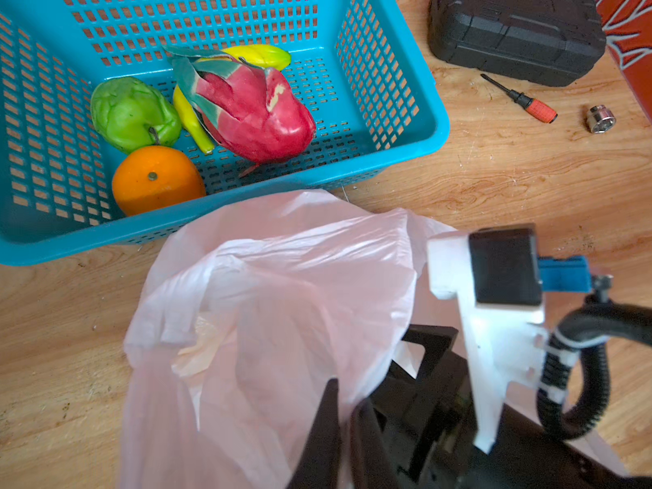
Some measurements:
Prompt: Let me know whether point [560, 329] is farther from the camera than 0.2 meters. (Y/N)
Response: N

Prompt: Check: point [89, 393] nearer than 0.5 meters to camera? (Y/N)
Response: Y

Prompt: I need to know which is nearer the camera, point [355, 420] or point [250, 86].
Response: point [355, 420]

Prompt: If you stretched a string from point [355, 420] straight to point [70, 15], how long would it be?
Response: about 0.402 meters

